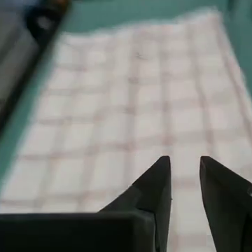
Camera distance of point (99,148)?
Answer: 33.9 centimeters
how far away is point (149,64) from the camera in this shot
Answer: 43.7 centimeters
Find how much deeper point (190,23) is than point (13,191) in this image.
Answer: 17.6 centimeters
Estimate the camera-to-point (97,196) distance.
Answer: 29.2 centimeters
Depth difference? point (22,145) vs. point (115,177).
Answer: 6.8 centimeters
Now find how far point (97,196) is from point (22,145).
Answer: 15.7 centimeters
